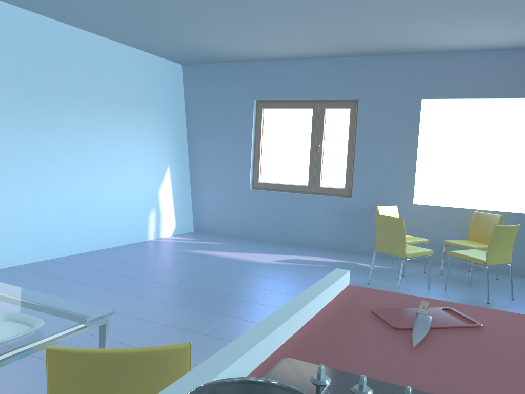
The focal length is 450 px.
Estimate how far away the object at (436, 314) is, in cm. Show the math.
Opposite edges: (372, 310), (482, 325)
True size: about 31.2 cm
Size in the image = sqrt((482 - 372)^2 + (325 - 310)^2) = 111 px
Depth = focal length * true size / size in the image = 450 * 31.2 / 111 = 126.5 cm
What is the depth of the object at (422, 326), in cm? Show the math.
Opposite edges: (425, 301), (414, 346)
True size: about 12.5 cm
Size in the image = sqrt((425 - 414)^2 + (346 - 301)^2) = 46 px
Depth = focal length * true size / size in the image = 450 * 12.5 / 46 = 122.3 cm
